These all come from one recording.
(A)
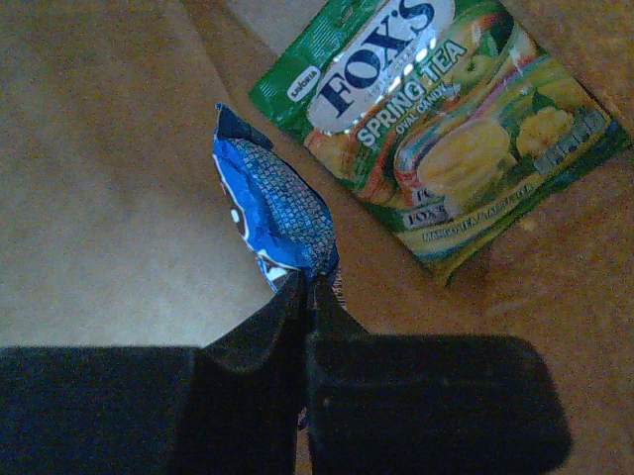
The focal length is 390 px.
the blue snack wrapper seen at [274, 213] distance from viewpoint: 150 millimetres
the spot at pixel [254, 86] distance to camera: 236 millimetres
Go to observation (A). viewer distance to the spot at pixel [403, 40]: 211 millimetres
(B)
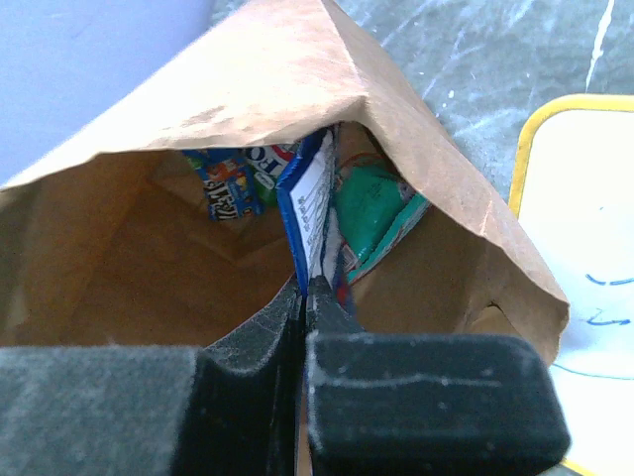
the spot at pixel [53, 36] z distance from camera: 460 millimetres
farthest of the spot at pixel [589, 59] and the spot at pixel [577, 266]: the spot at pixel [589, 59]
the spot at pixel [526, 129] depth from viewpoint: 174 millimetres
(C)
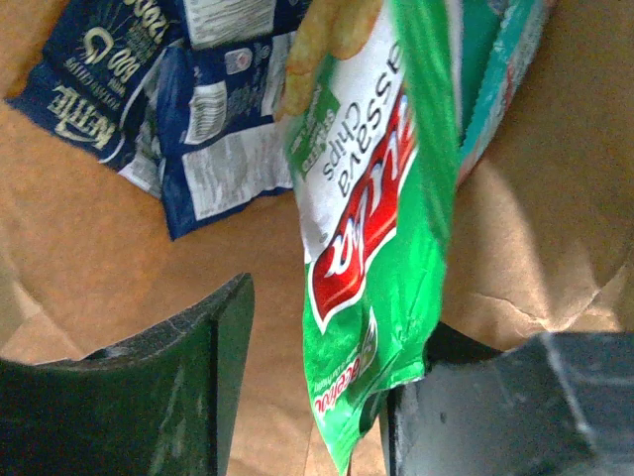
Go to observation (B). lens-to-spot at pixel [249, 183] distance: 405 millimetres
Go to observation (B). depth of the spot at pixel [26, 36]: 442 millimetres
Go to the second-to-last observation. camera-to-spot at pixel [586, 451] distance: 222 millimetres
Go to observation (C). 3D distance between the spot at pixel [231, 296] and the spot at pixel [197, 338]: 31 millimetres
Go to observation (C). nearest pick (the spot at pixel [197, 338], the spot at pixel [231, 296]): the spot at pixel [197, 338]
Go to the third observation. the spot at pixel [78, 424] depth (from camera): 47 millimetres
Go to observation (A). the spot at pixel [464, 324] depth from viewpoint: 237 millimetres
